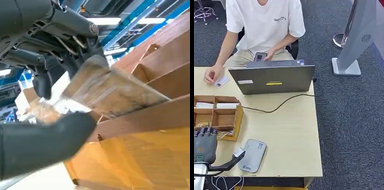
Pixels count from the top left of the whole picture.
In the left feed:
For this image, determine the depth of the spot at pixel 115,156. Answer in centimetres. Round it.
15
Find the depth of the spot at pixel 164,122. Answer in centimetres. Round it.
10
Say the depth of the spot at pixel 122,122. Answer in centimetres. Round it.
13
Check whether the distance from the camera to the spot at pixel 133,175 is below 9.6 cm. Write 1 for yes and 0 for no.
0
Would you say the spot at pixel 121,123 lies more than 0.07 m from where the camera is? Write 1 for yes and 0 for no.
1
